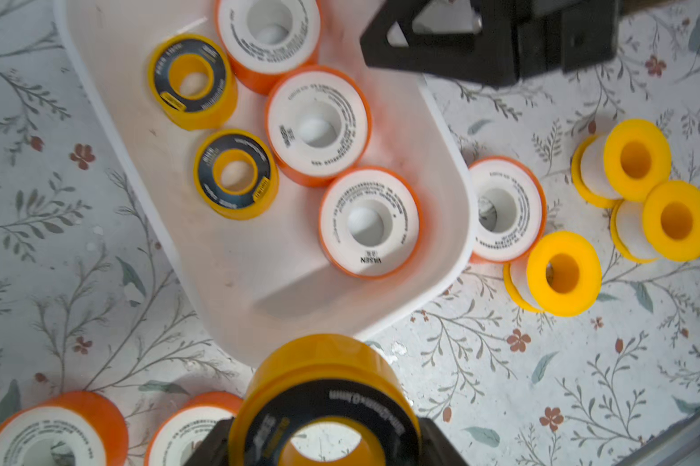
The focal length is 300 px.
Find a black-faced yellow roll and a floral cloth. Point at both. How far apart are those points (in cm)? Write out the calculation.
Black-faced yellow roll: pixel (324, 380), depth ≈ 7.2 cm
Floral cloth: pixel (56, 303), depth ≈ 20.5 cm
Offset across the image ≈ 18.6 cm
Depth offset = 20.5 - 7.2 = 13.3 cm
Straight-line distance = sqrt(offset across the image^2 + depth offset^2) = sqrt(18.6^2 + 13.3^2) = 22.9 cm
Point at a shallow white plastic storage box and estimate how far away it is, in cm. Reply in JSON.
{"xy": [268, 292], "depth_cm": 21.2}
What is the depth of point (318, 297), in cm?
21.5
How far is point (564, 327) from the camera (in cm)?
23.8
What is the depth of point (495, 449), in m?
0.229
